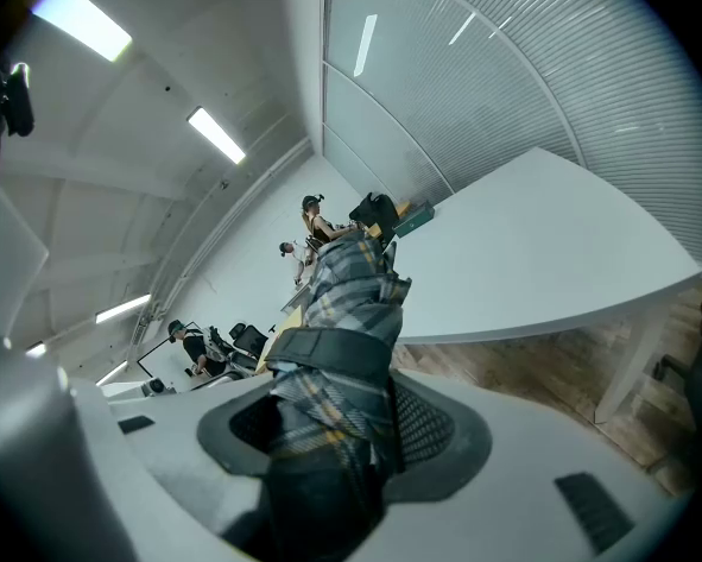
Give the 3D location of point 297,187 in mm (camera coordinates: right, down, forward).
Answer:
(-1011, -1782, 3093)

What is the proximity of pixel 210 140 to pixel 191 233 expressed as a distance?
2.392 meters

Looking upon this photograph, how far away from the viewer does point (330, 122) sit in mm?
1865

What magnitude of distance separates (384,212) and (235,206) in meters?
2.648

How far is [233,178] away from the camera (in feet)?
8.778

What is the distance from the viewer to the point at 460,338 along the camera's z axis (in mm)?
310

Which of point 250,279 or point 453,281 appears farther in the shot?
point 250,279

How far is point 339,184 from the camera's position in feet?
10.353

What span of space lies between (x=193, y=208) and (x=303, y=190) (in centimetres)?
226.2

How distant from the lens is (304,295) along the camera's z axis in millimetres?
3492

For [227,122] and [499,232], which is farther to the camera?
[227,122]

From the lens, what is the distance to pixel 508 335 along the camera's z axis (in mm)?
242

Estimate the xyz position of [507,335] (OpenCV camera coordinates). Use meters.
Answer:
(0.263, 0.093, 0.243)

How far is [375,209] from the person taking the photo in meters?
1.347

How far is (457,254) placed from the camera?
1.618 ft

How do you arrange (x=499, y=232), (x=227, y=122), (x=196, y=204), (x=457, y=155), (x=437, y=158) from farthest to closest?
1. (x=196, y=204)
2. (x=227, y=122)
3. (x=437, y=158)
4. (x=457, y=155)
5. (x=499, y=232)

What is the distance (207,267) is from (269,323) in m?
1.780

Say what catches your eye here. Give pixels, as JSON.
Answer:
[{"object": "umbrella", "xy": [343, 324]}]
